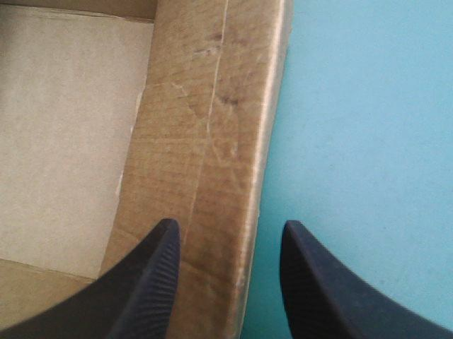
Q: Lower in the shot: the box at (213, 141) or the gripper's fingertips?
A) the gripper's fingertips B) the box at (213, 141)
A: A
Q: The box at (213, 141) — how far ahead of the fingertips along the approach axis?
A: 2.6 cm
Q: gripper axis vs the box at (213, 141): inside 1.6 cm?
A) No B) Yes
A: A
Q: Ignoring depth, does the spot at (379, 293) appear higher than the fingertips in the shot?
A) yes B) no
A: B
